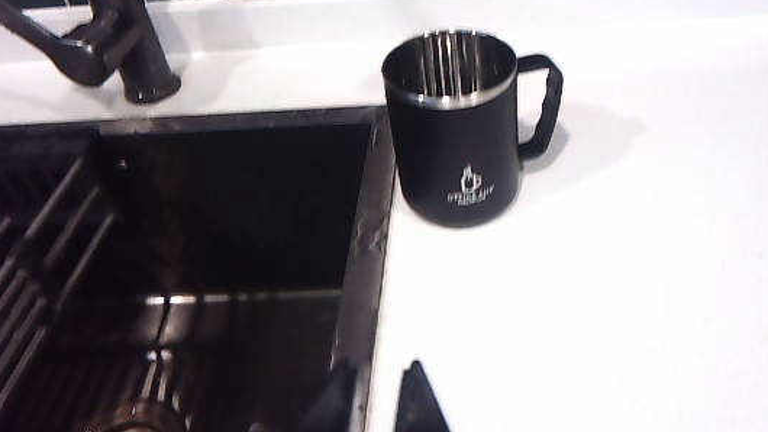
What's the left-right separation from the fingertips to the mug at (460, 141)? 1.2 centimeters to the right
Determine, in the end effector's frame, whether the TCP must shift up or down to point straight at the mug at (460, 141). down
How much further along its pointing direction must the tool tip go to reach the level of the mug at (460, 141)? 26.9 centimeters
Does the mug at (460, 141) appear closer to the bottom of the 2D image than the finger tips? no
